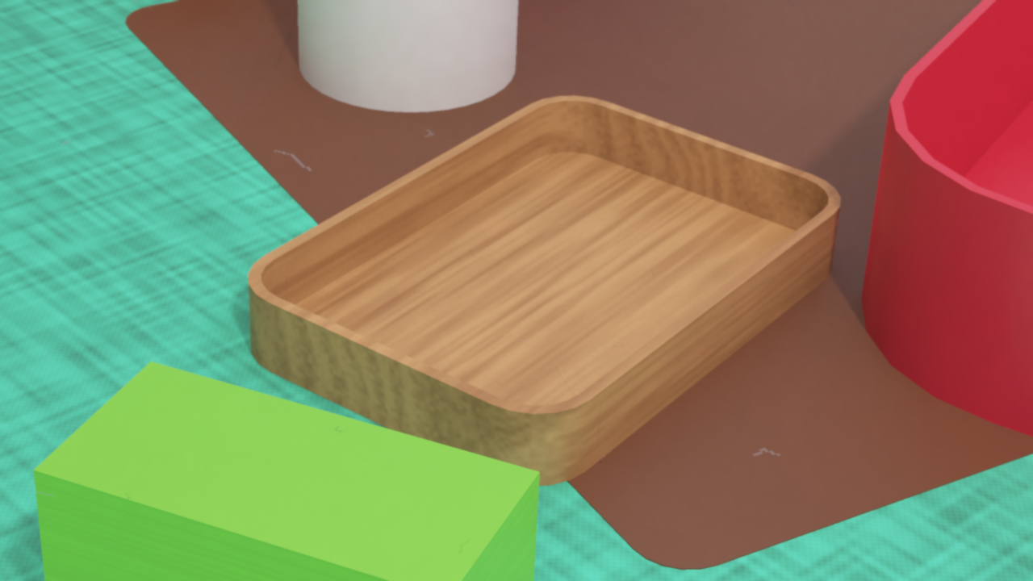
Could you figure out which of the point at <232, 420> and the tray seen at <543, 282> is farther away? Answer in a sentence.

The tray seen at <543, 282> is the farther one.

Could you figure out which of the point at <242, 151> and the point at <1025, 246> is farther away? Answer in a sentence.

The point at <242, 151> is the farther one.

Estimate depth: the point at <412, 407>. Answer in a sentence.

I'd say 42.2 cm.

